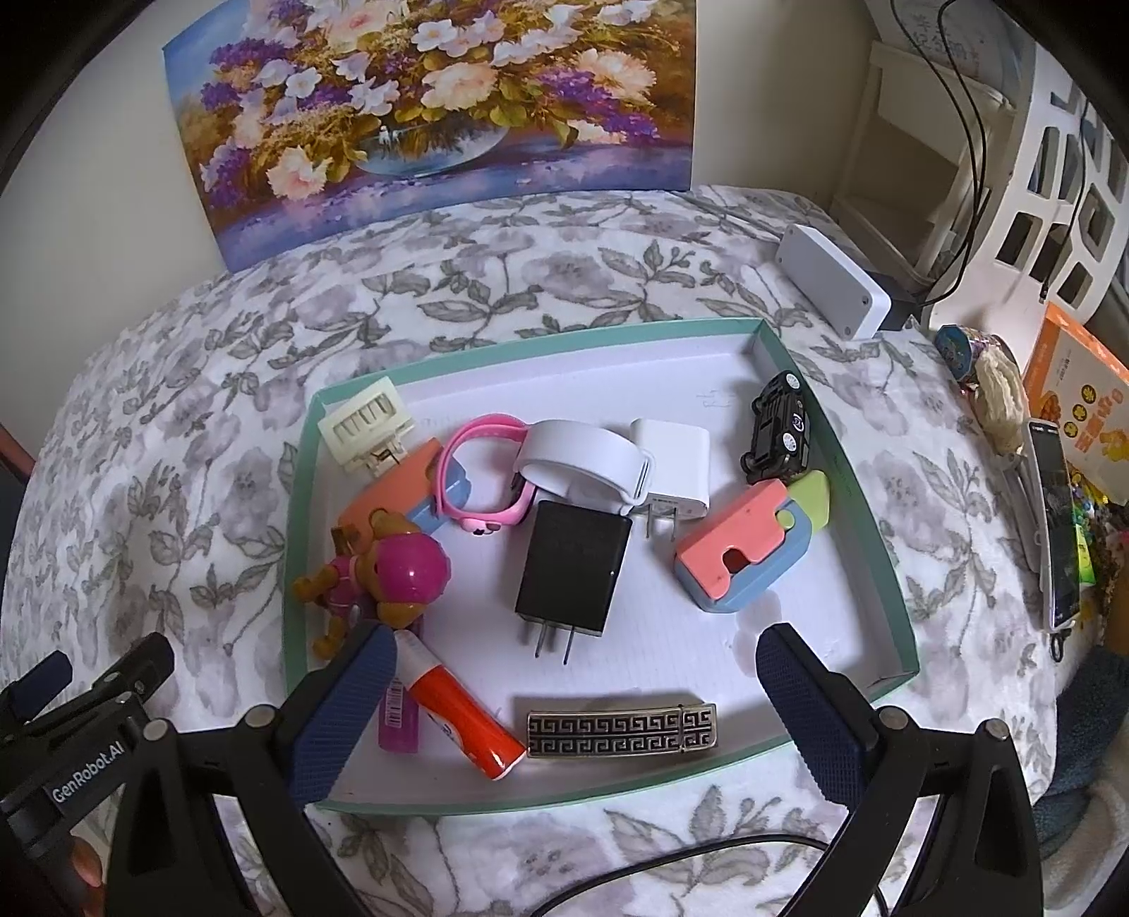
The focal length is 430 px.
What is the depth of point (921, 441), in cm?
23.7
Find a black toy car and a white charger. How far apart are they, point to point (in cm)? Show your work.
Black toy car: at (777, 450), depth ≈ 19.7 cm
White charger: at (679, 447), depth ≈ 20.3 cm
Offset across the image ≈ 5.0 cm
Depth offset = 20.3 - 19.7 = 0.6 cm
Total distance = √(offset across the image² + depth offset²) = √(5.0² + 0.6²) = 5.0 cm
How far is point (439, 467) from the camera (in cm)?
19.2
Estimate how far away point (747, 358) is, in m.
0.265
